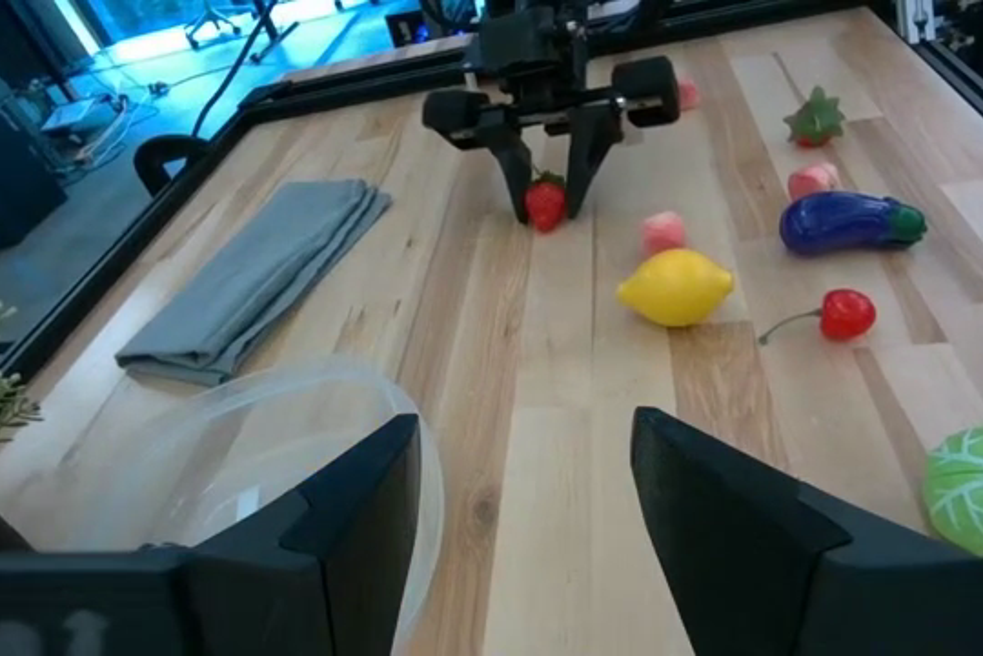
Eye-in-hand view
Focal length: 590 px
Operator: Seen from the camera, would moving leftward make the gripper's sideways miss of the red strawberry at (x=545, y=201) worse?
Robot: Yes
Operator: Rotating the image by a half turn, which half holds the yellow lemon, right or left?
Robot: Left
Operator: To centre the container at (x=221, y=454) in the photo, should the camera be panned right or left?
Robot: Left
